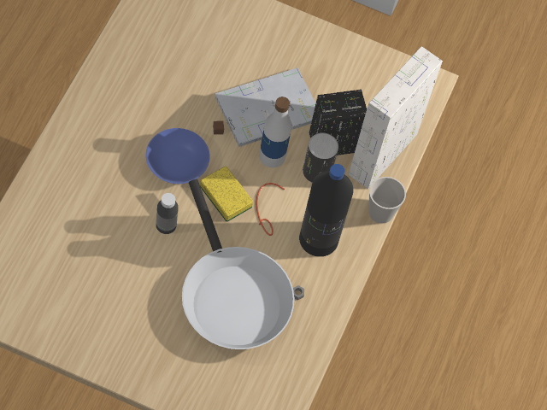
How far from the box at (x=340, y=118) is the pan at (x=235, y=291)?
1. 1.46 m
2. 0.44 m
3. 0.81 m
2. 0.44 m
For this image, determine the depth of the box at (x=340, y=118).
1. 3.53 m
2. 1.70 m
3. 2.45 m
1. 3.53 m
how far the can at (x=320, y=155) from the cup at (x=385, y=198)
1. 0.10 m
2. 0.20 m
2. 0.20 m
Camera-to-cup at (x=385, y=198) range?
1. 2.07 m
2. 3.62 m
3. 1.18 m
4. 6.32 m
2. 3.62 m
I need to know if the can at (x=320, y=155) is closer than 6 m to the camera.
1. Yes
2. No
1. Yes
